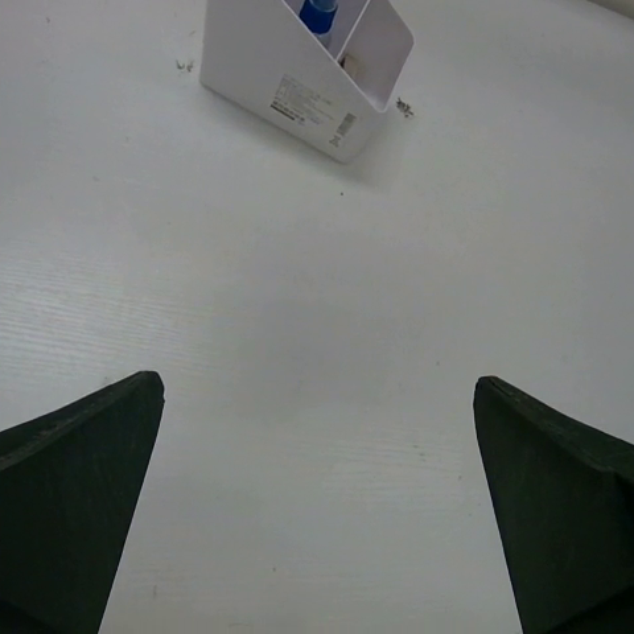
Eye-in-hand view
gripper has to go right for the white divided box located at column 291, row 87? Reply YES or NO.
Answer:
NO
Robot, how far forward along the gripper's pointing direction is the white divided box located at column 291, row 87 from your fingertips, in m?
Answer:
Looks like 0.296m.
